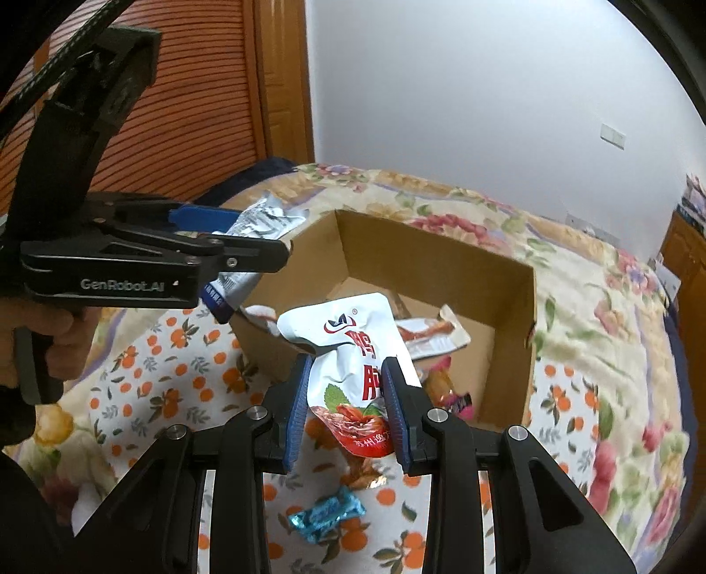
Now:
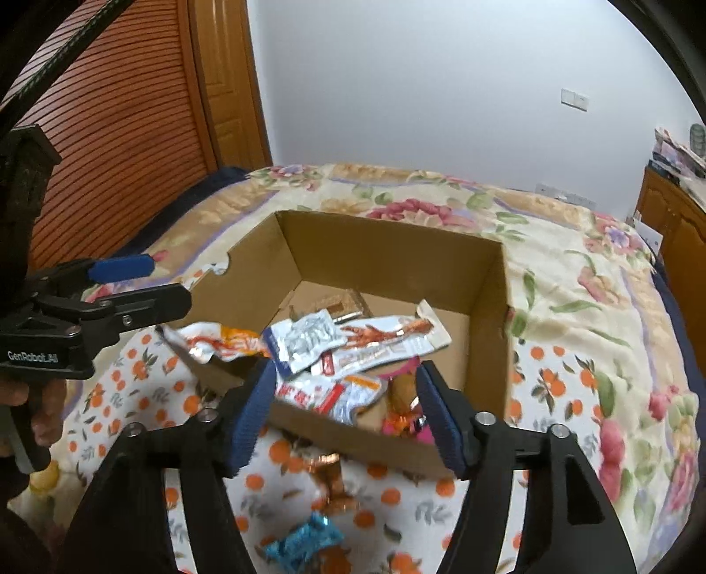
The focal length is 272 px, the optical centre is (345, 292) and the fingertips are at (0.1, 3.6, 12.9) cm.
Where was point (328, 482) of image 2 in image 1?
[358, 460]
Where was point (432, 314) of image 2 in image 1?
[453, 318]
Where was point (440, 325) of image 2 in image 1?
[460, 328]
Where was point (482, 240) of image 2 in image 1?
[516, 263]
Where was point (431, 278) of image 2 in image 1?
[466, 290]
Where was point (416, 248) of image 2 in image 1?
[458, 261]
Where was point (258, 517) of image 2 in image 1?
[287, 487]
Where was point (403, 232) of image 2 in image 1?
[445, 245]
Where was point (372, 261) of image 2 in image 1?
[416, 267]
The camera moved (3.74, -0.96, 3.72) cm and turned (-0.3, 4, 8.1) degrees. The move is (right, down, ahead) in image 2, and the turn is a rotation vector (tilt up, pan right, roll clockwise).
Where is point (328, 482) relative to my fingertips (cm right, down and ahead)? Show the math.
Same point in image 1: (358, 460)
Lens distortion: too large to triangulate
Depth ≈ 21.3 cm
Right of the camera ≈ -1.6 cm
Down from the camera ≈ 18.0 cm
From the fingertips = (right, down, depth) - fingertips = (-1.6, 18.0, 21.3) - (0.1, 3.6, 12.9) = (-1.7, 14.4, 8.4) cm
Between the fingers? no
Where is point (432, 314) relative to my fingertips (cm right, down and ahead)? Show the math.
Same point in image 1: (453, 318)
Lens distortion: too large to triangulate
Depth ≈ 34.3 cm
Right of the camera ≈ 11.3 cm
Down from the camera ≈ 2.8 cm
From the fingertips = (right, down, depth) - fingertips = (11.3, 2.8, 34.3) - (0.1, 3.6, 12.9) = (11.2, -0.8, 21.4) cm
Between the fingers? no
